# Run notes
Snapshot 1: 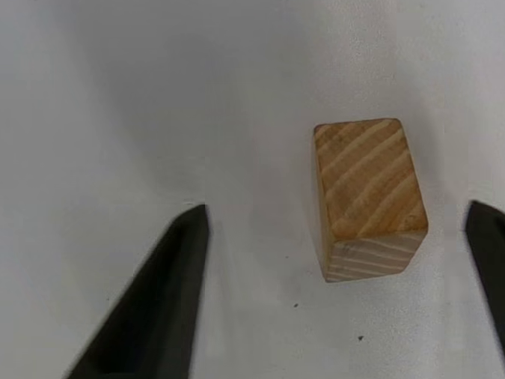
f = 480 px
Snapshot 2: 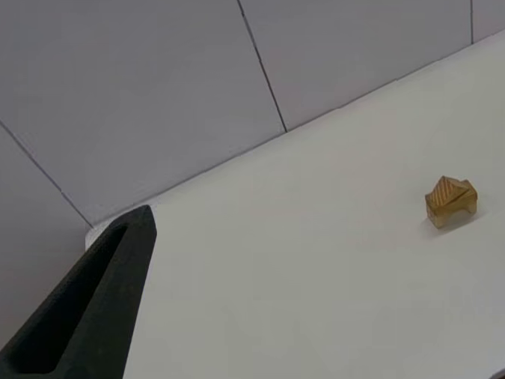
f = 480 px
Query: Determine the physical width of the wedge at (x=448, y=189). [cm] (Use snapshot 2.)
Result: Approximately 6.7 centimetres
